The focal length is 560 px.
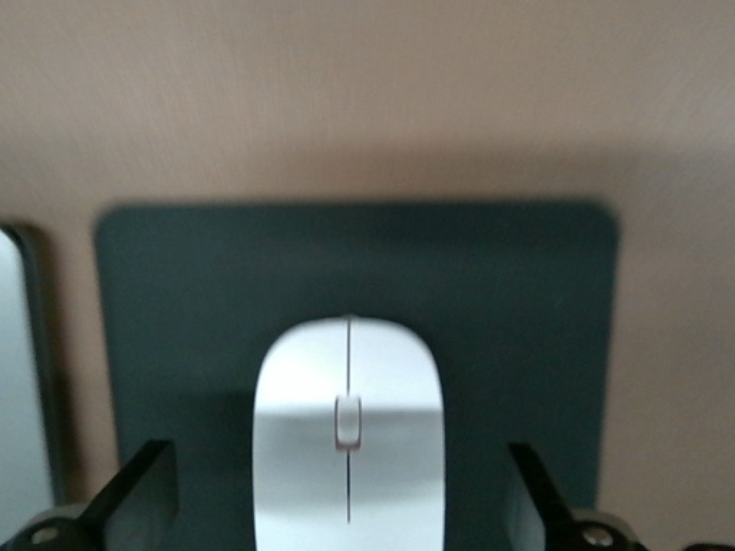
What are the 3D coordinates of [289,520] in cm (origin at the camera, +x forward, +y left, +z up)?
(17.2, 2.4, -7.5)

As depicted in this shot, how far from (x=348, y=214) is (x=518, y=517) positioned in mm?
95

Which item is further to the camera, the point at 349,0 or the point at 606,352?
the point at 606,352

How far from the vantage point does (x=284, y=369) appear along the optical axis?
0.171 meters

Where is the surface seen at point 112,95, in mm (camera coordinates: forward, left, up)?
(163, 75, 53)

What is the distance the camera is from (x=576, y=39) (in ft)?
0.527

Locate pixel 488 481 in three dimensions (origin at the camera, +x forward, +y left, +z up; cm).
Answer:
(19.0, -4.1, -7.0)

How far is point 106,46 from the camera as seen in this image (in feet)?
0.524

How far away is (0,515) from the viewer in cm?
18.0

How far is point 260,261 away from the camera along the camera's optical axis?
17.2 centimetres

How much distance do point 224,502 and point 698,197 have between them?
0.184m

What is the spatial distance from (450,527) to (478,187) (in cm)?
11.7

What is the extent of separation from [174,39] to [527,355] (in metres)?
0.145

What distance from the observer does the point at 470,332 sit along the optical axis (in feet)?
0.585

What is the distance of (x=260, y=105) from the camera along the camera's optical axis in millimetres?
164

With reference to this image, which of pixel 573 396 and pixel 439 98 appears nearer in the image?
pixel 439 98

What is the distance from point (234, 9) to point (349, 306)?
9.4cm

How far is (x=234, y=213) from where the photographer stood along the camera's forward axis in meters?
0.169

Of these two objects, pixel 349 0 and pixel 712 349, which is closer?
pixel 349 0

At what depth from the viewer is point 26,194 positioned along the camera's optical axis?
16.8cm

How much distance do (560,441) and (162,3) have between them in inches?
7.27
